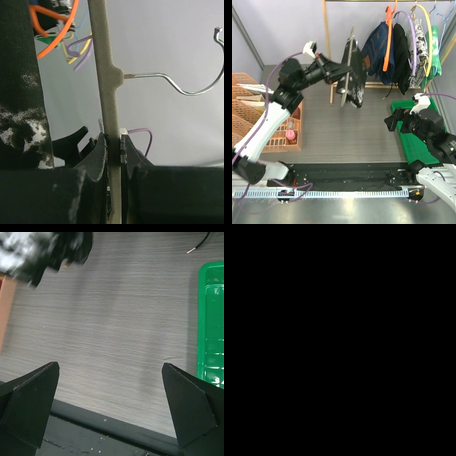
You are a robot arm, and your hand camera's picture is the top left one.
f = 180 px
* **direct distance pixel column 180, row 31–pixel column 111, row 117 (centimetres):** 66
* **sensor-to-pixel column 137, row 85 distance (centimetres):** 73
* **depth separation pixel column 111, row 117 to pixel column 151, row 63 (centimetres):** 57
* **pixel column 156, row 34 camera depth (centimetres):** 66
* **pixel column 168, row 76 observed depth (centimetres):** 70
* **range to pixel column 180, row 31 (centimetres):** 66
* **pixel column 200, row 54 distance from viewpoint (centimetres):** 68
